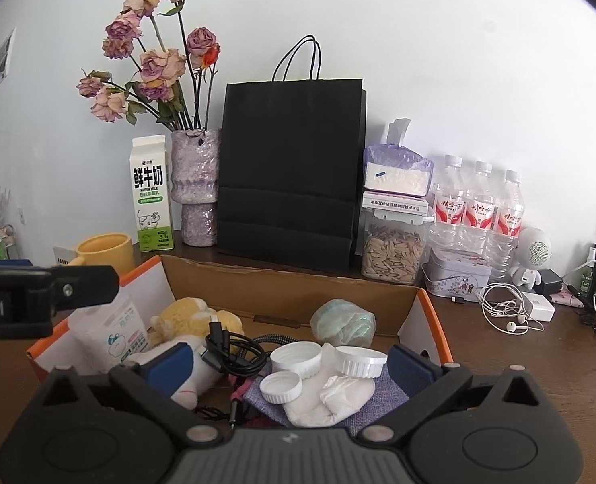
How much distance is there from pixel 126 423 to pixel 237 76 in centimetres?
65.9

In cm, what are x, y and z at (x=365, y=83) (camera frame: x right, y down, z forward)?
(12.8, -30.5, 50.3)

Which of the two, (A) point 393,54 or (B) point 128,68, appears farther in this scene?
(B) point 128,68

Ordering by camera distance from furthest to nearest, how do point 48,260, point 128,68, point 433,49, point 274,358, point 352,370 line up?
point 48,260 → point 128,68 → point 433,49 → point 274,358 → point 352,370

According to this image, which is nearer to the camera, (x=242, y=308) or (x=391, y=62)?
(x=242, y=308)

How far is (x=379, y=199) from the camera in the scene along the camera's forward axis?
0.415m

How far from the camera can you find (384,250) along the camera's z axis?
468 mm

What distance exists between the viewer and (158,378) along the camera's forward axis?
8.8cm

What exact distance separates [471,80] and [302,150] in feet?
1.181

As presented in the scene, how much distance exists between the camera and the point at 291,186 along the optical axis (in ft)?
1.628

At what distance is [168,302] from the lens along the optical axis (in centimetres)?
36.1

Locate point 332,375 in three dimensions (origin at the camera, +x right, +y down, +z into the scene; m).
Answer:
(0.025, 0.095, 0.199)

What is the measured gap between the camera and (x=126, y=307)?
21.9 cm

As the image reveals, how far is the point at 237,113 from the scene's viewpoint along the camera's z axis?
1.618 ft

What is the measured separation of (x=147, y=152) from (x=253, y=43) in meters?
0.318

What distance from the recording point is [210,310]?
0.289 meters

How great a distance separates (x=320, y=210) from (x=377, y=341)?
0.239 metres
